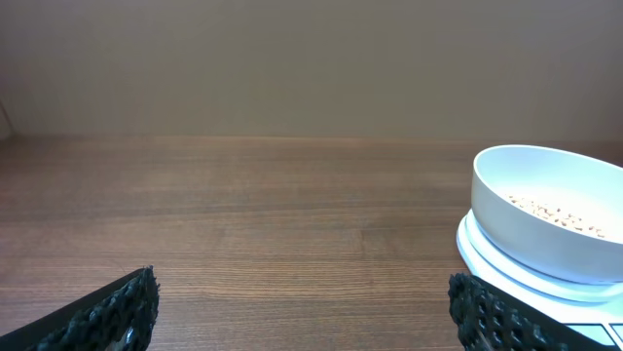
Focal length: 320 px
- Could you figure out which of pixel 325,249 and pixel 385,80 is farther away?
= pixel 385,80
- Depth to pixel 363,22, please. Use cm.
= 51.8
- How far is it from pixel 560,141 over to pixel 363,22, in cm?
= 47.3
